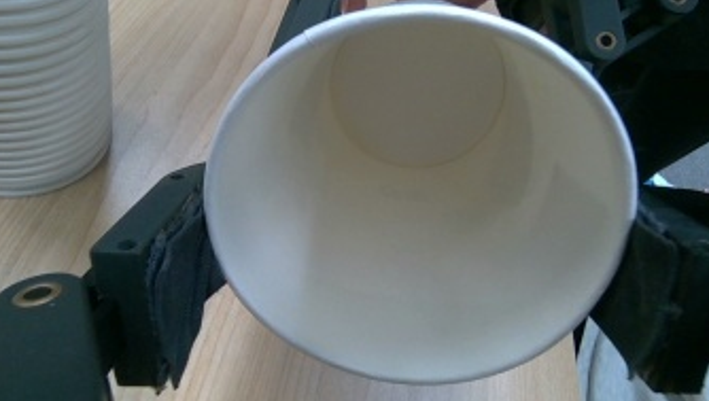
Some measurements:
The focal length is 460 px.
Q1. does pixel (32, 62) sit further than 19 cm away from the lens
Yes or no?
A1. No

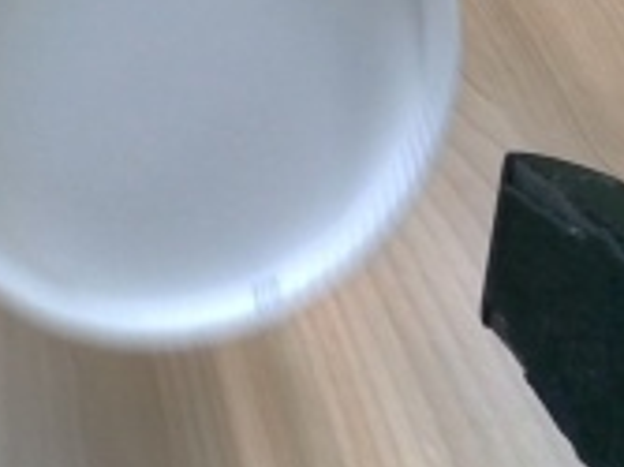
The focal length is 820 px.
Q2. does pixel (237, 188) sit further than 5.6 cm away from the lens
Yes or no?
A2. Yes

